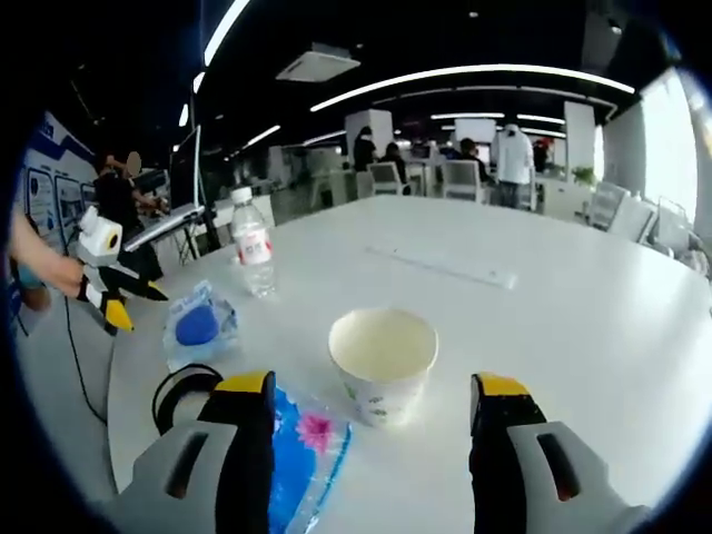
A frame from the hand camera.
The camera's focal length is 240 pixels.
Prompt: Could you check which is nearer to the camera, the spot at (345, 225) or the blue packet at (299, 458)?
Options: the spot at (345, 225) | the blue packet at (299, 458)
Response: the blue packet at (299, 458)

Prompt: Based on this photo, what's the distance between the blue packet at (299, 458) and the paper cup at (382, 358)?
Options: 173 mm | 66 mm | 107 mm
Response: 107 mm

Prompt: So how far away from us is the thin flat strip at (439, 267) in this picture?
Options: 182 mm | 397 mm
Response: 397 mm

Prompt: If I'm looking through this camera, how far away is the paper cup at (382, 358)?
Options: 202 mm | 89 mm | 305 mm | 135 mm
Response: 135 mm

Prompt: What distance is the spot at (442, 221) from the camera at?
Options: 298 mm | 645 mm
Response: 645 mm

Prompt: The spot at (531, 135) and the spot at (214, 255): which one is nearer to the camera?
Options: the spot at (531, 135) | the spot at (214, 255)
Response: the spot at (214, 255)

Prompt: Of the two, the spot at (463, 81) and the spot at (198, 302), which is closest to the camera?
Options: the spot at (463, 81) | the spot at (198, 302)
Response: the spot at (198, 302)

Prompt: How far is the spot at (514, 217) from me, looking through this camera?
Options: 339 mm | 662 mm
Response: 662 mm

